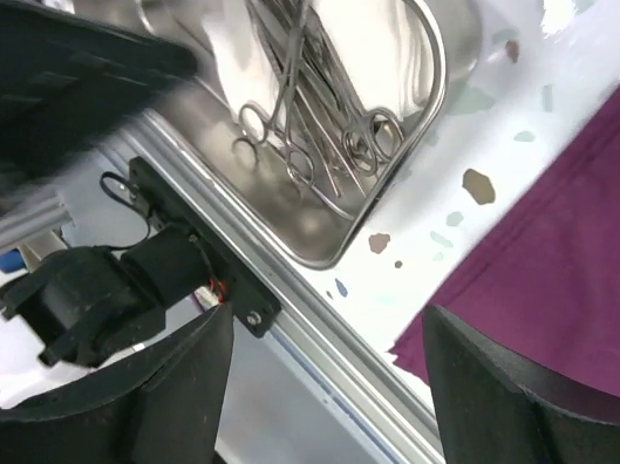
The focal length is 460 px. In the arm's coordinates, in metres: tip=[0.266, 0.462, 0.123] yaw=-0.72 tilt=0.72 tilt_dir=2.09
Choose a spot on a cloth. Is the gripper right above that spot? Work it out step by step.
Cloth: pixel (581, 281)
Spot straight below the gripper: (476, 185)
Offset right in the image ≈ 0.056 m
Offset up in the image ≈ -0.026 m
Image right, in the arm's axes = (cos(yaw), sin(yaw)) = (cos(-0.72), sin(-0.72)) = (0.752, -0.659)
Image up, in the arm's axes = (-sin(yaw), cos(yaw)) = (0.659, 0.752)
Move = offset right · image right + offset up · image up = 0.056 · (0.752, -0.659) + (-0.026) · (0.659, 0.752) = (0.025, -0.056) m
Target = tip + move = (0.266, 0.462) + (0.025, -0.056) = (0.291, 0.406) m
Length of the move = √(0.025² + (-0.056)²) = 0.061 m
Lined up (within 0.02 m)? 0.061 ≥ 0.02, so no
